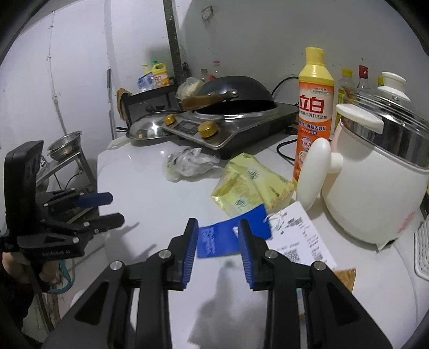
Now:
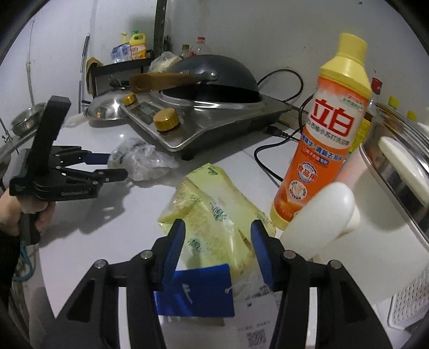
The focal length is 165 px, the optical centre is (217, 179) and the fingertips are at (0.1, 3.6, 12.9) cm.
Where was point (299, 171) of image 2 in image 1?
[301, 144]
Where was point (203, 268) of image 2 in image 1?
[246, 212]
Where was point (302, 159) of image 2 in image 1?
[301, 135]
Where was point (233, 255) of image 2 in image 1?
[266, 198]
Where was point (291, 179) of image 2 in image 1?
[298, 152]
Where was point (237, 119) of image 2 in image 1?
[259, 123]
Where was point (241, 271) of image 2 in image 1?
[272, 205]
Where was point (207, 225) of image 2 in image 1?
[247, 188]
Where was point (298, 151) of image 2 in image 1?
[298, 131]
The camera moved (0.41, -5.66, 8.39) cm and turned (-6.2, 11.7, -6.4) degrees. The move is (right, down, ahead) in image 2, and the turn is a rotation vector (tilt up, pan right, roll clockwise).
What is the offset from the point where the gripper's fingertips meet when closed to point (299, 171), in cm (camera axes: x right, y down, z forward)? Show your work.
Match in image 1: (301, 144)
Lens distortion: too large to triangulate
Depth by eye ≈ 15.0 cm
Right of the camera ≈ 8.1 cm
Down from the camera ≈ -0.9 cm
From the fingertips = (right, down, depth) - fingertips = (8.1, -0.9, 15.0) - (0.1, 3.6, 12.9) = (8.0, -4.5, 2.1) cm
If I closed now, would that point be between the fingertips? no
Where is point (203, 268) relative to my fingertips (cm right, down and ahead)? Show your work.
Match in image 1: (246, 212)
Lens distortion: too large to triangulate
Depth by eye ≈ 12.9 cm
Right of the camera ≈ -1.2 cm
Down from the camera ≈ 7.7 cm
From the fingertips = (right, down, depth) - fingertips = (-1.2, 7.7, 12.9) - (0.1, 3.6, 12.9) = (-1.3, 4.1, 0.0) cm
If I closed now, would that point be between the fingertips? no
